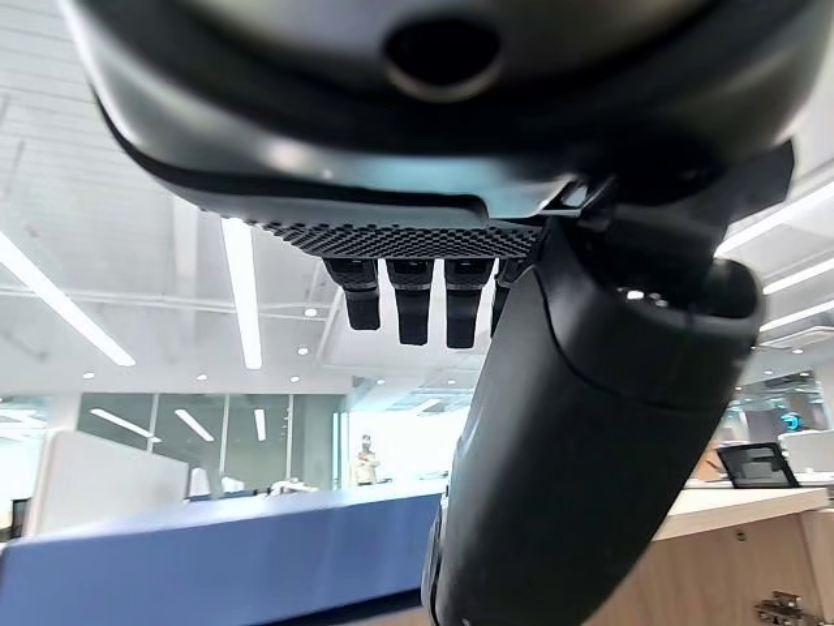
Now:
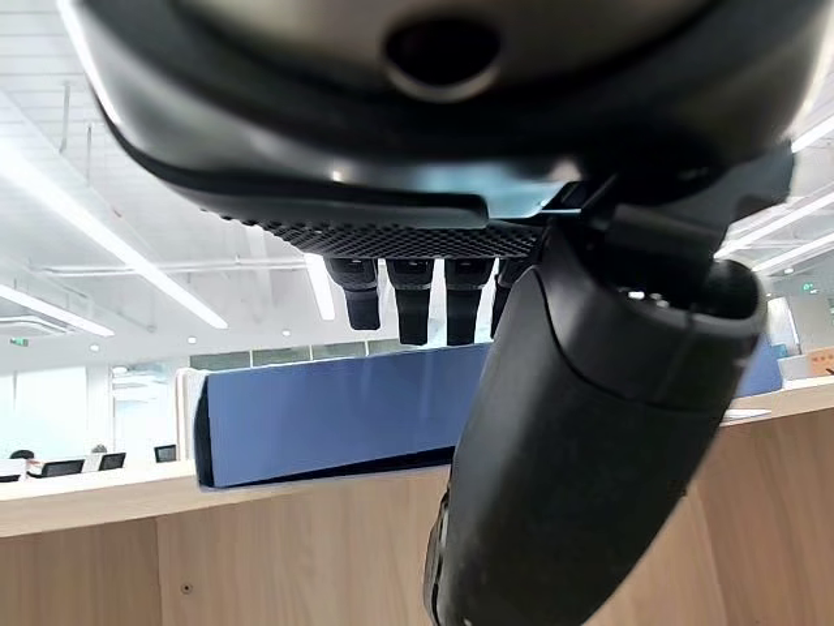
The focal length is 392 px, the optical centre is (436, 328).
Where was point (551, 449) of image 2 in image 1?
on the gripper
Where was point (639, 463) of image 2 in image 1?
on the gripper
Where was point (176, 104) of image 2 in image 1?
on the gripper
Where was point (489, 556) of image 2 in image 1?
on the gripper
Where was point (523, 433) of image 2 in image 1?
on the gripper
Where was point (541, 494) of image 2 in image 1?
on the gripper
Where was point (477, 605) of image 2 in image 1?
on the gripper
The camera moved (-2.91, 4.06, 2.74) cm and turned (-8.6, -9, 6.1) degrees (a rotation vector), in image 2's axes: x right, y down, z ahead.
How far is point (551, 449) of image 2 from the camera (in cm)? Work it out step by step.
Same point in image 1: it moves with the camera, so can't triangulate
Estimated depth ≈ 6.4 cm
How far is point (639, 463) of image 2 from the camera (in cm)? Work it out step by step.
Same point in image 1: it moves with the camera, so can't triangulate
Estimated depth ≈ 6.1 cm
